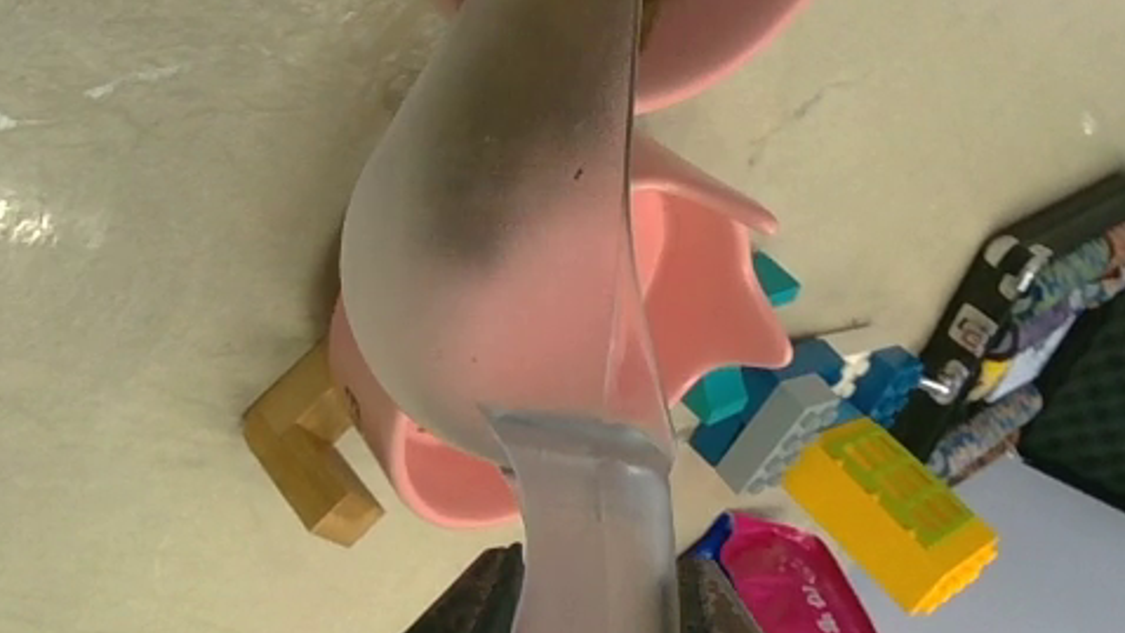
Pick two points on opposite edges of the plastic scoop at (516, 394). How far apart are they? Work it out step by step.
Actual span ≈ 3.5 cm
Edge pixels: (397, 399), (660, 388)
Span in pixels = √((660 - 397)² + (399 - 388)²) = 263 px
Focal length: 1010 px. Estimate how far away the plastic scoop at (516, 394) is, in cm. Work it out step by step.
Depth = focal length × actual span / span in pixels = 1010 × 3.5 / 263 = 13.4 cm
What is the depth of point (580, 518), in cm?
12.9
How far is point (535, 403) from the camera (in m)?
0.131
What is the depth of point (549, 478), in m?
0.130
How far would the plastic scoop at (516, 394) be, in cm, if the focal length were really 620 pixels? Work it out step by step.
Depth = focal length × actual span / span in pixels = 620 × 3.5 / 263 = 8.3 cm
